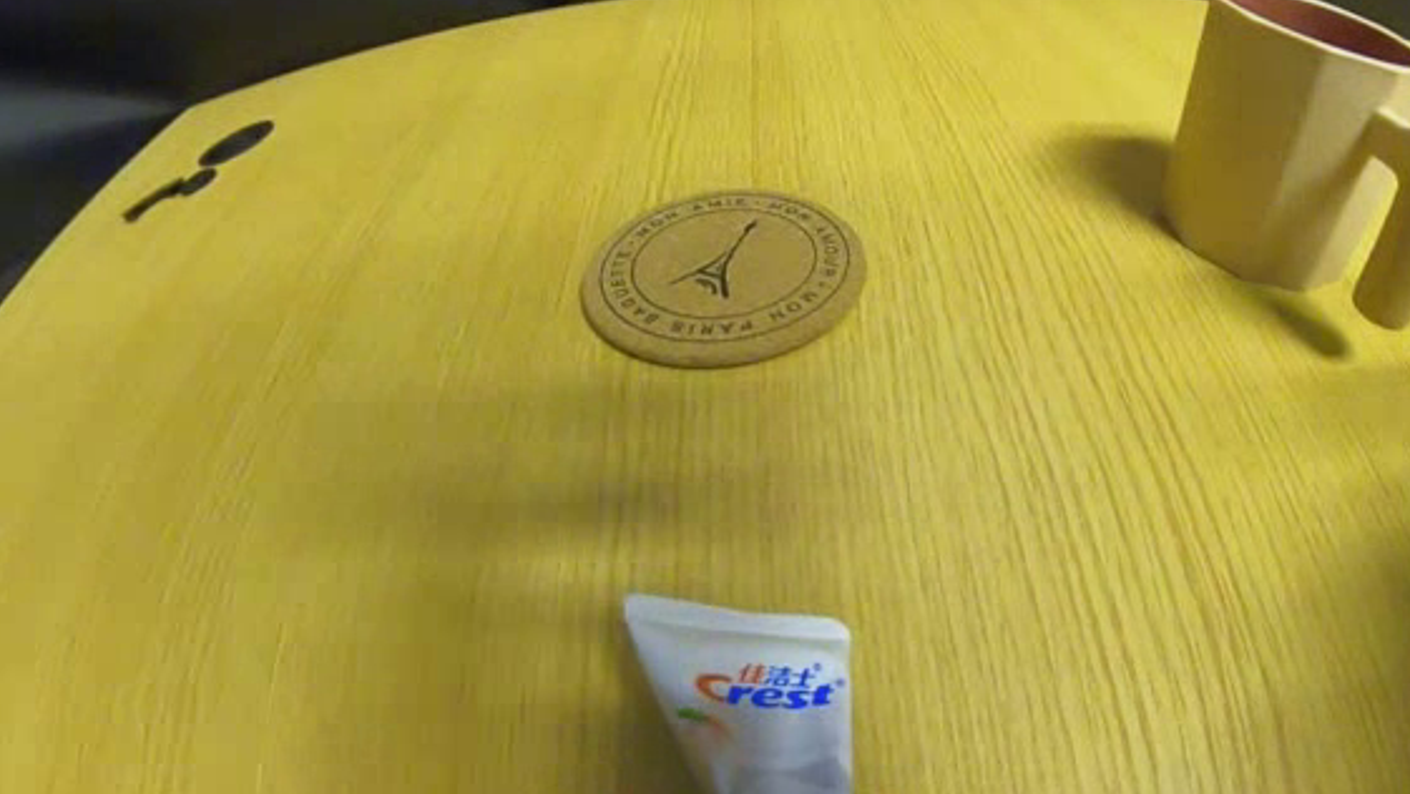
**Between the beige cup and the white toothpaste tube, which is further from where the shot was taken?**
beige cup

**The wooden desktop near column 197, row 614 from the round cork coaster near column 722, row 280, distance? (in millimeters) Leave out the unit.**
201

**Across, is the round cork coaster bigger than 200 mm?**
Nope

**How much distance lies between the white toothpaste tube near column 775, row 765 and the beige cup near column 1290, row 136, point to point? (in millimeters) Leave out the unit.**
232

